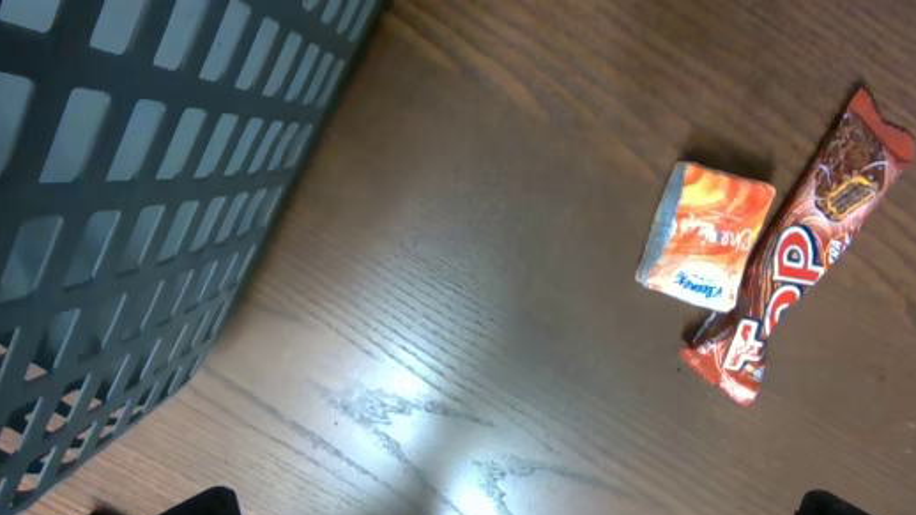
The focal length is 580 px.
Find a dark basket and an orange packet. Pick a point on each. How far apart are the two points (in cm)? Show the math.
Dark basket: pixel (137, 108), depth ≈ 16.5 cm
Orange packet: pixel (713, 206), depth ≈ 30.9 cm
Difference in the image plane ≈ 21.7 cm
Depth difference = 30.9 − 16.5 = 14.4 cm
Straight-line distance = √(difference in the image plane² + depth difference²) = √(21.7² + 14.4²) = 26.0 cm
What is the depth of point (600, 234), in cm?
34.8
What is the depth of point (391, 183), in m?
0.351
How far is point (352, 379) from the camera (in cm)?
38.1
